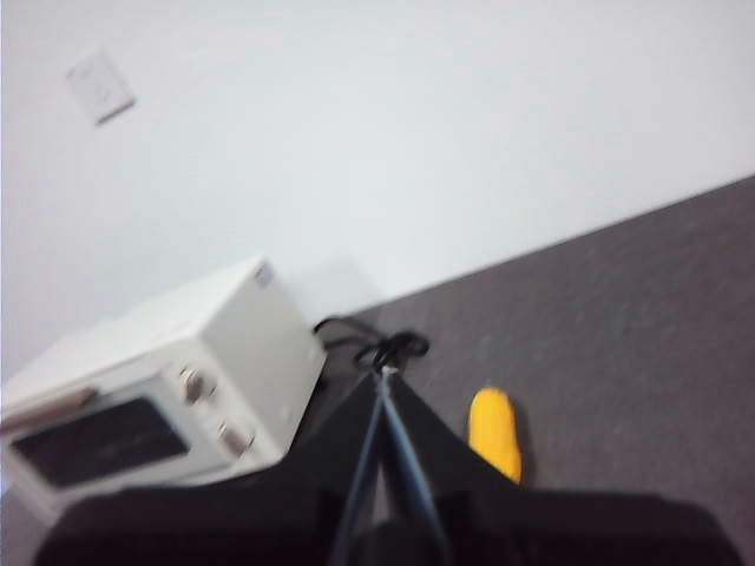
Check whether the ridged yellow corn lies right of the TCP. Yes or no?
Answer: Yes
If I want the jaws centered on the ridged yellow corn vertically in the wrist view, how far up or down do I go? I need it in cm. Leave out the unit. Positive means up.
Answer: -21.1
